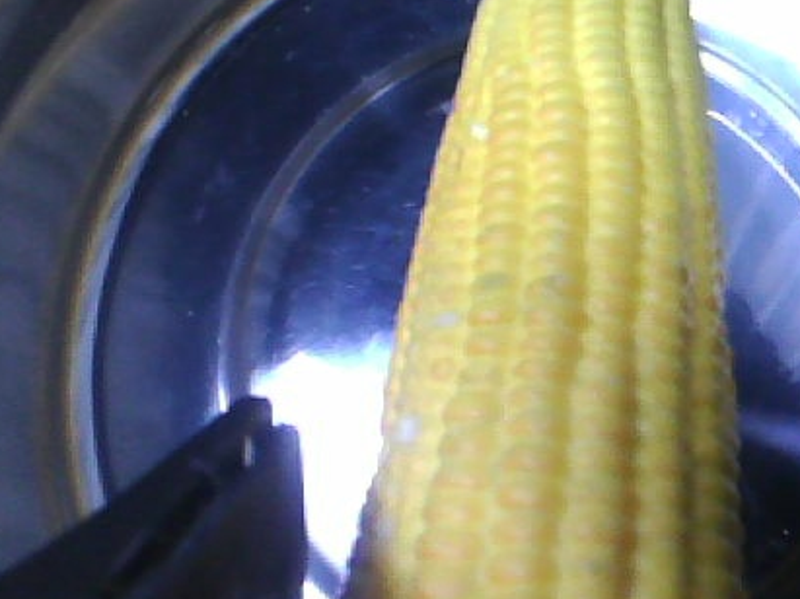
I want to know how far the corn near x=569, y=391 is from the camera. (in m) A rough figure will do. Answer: Its depth is about 0.10 meters.
